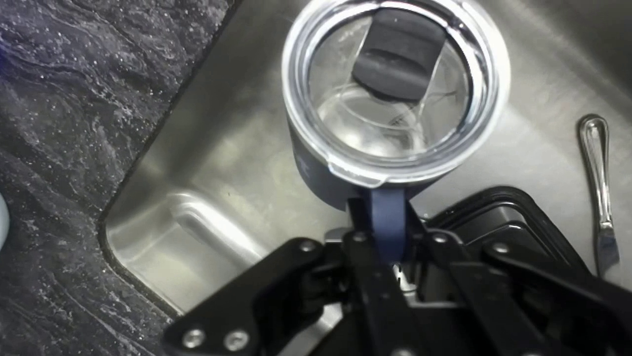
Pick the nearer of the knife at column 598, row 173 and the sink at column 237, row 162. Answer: The knife
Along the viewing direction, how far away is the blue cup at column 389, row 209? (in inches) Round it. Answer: Roughly 6 in
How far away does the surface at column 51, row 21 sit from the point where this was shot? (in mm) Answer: Roughly 278 mm
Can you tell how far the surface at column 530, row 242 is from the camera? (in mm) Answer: Roughly 344 mm
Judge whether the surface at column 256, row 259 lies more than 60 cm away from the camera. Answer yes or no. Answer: No
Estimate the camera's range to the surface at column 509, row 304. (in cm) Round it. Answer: Roughly 9 cm
